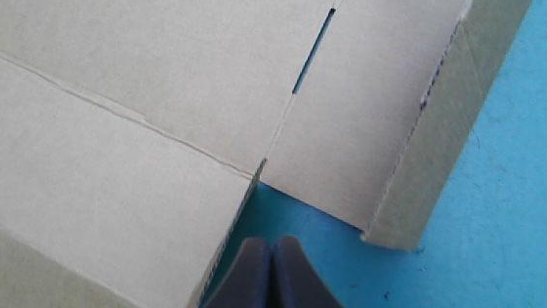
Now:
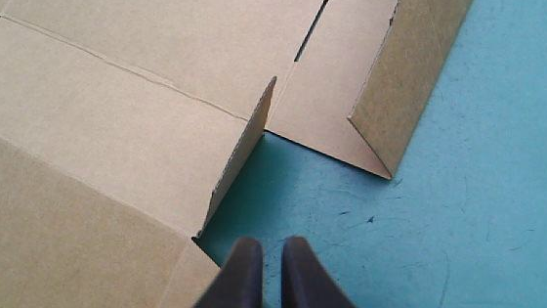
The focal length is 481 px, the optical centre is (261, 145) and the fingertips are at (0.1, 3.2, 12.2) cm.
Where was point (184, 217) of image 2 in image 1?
[162, 298]
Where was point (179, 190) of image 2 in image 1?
[155, 261]
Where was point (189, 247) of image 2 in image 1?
out of view
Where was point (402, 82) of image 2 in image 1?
[433, 158]
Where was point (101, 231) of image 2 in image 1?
out of view
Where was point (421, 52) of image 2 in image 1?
[458, 112]
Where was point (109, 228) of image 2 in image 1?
[75, 306]
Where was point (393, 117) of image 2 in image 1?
[418, 202]
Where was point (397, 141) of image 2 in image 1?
[421, 218]
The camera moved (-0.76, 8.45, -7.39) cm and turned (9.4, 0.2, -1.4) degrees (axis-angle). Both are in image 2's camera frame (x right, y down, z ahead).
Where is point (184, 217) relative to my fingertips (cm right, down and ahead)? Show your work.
Match in image 1: (162, 298)
Lens distortion: small
With the camera's turn undone = (162, 298) rotated by (-9.4, -0.2, 1.4) degrees = (148, 388)
Shift in y = 388 - 217 = 171 px
Pixels from centre = 388 - 145 = 243 px
Depth = (focal length · move down - pixels from centre · move ahead) / shift = (481 · 8.45 - 243 · (-7.39)) / 171 = (4064.45 - (-1795.77)) / 171 = 5860.22 / 171 = 34.3 cm
Right of the camera = (x - centre x) · depth / focal length = (184 - 261) · 34.3 / 481 = -5.5 cm
Down from the camera = (y - centre y) · depth / focal length = (217 - 145) · 34.3 / 481 = 5.1 cm
Offset = (right, down, depth) - fingertips = (-5.5, 5.1, 34.3) - (0.1, 3.2, 12.2) = (-5.6, 1.9, 22.1) cm
If I closed now, would that point be between the fingertips? no
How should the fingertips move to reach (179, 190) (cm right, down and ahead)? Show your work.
Match in image 1: (155, 261)
Lens distortion: small
With the camera's turn undone = (155, 261) rotated by (-9.4, -0.2, 1.4) degrees = (143, 346)
Shift in y = 346 - 190 = 156 px
Pixels from centre = 346 - 145 = 201 px
Depth = (focal length · move down - pixels from centre · move ahead) / shift = (481 · 8.45 - 201 · (-7.39)) / 156 = (4064.45 - (-1485.39)) / 156 = 5549.84 / 156 = 35.6 cm
Right of the camera = (x - centre x) · depth / focal length = (179 - 261) · 35.6 / 481 = -6.1 cm
Down from the camera = (y - centre y) · depth / focal length = (190 - 145) · 35.6 / 481 = 3.3 cm
Offset = (right, down, depth) - fingertips = (-6.1, 3.3, 35.6) - (0.1, 3.2, 12.2) = (-6.2, 0.1, 23.4) cm
If I closed now, would that point be between the fingertips? no
